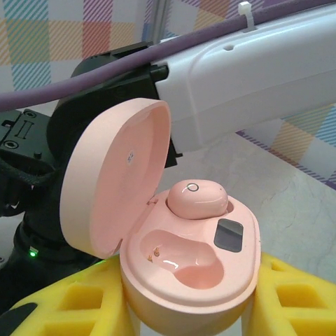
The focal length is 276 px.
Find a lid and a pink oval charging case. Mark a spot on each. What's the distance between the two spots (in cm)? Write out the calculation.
Lid: pixel (111, 175), depth ≈ 6.7 cm
Pink oval charging case: pixel (199, 260), depth ≈ 7.8 cm
Gap in the image plane ≈ 3.3 cm
Depth gap = 7.8 - 6.7 = 1.1 cm
Distance = sqrt(gap in the image plane^2 + depth gap^2) = sqrt(3.3^2 + 1.1^2) = 3.5 cm
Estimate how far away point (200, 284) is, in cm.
7.2
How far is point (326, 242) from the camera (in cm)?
51.2
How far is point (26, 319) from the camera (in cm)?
6.3
